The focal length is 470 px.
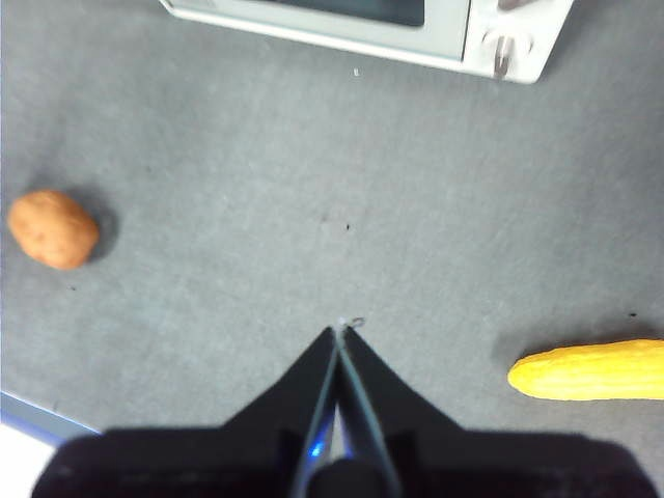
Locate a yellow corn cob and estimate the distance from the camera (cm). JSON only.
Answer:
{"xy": [591, 369], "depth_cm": 34.6}

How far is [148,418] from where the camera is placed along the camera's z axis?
1.437ft

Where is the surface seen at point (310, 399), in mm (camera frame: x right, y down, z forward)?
(-6, 29, 88)

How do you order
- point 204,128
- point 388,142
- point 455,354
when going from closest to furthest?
point 455,354, point 388,142, point 204,128

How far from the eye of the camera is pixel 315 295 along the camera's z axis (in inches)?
16.94

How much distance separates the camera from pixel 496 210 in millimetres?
415

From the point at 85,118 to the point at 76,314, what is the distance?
0.205 metres

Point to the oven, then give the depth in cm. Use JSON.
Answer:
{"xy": [415, 25], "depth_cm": 37.9}

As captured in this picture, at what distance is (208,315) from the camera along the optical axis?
0.444 meters

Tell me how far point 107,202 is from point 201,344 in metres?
0.177

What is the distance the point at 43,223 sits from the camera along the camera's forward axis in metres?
0.424

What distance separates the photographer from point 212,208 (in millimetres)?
458

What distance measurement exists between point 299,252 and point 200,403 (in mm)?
165

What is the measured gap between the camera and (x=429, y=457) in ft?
0.179

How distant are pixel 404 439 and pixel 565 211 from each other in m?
0.391

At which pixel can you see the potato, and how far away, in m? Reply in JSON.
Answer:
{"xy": [52, 229], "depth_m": 0.424}

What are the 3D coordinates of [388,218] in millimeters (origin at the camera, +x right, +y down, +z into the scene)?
(44, -27, 430)

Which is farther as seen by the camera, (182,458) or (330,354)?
(330,354)

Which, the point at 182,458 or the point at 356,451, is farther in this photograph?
the point at 356,451

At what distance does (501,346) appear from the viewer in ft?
1.304
